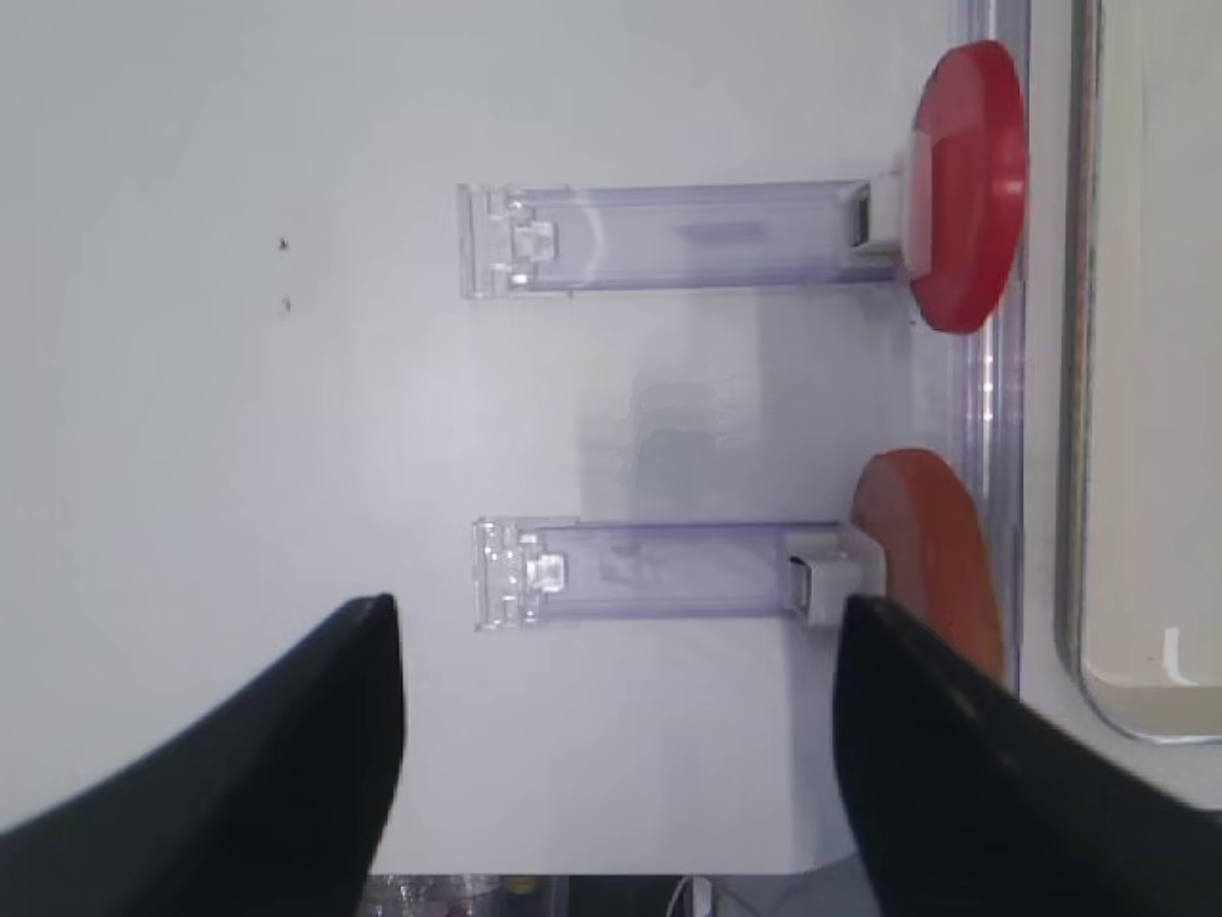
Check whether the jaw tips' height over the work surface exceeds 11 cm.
Yep.

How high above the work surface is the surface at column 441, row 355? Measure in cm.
~0.0 cm.

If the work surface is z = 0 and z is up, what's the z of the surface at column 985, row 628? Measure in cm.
~9.6 cm.

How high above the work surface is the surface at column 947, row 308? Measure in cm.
~5.1 cm.

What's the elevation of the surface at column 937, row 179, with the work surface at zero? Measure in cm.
~5.0 cm.

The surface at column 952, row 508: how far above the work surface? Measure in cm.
~8.4 cm.

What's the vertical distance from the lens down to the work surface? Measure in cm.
~32.3 cm.

